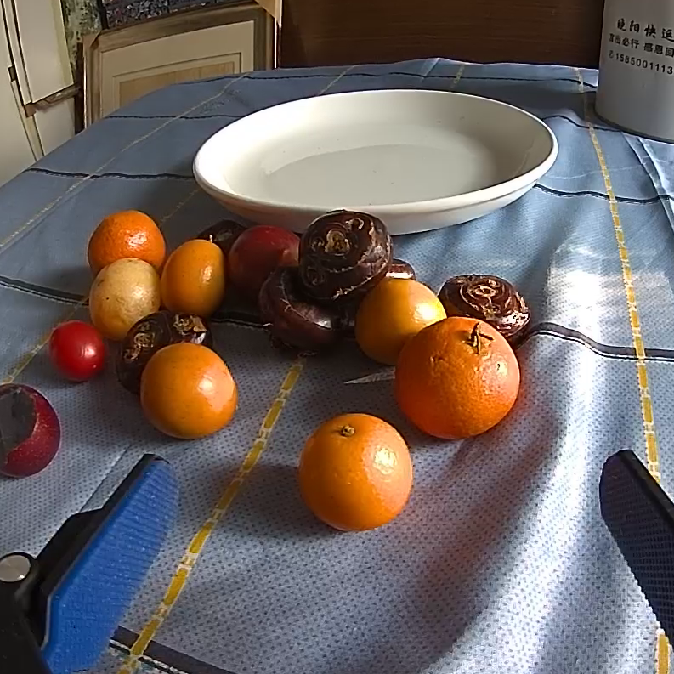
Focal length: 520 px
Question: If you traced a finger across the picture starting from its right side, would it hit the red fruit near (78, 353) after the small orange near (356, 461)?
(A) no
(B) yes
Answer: (B) yes

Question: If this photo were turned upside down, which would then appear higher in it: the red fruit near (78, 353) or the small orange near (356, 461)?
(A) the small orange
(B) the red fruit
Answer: (A) the small orange

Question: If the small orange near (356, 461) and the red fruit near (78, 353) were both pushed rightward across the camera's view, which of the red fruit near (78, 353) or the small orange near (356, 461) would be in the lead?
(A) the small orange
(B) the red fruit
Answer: (A) the small orange

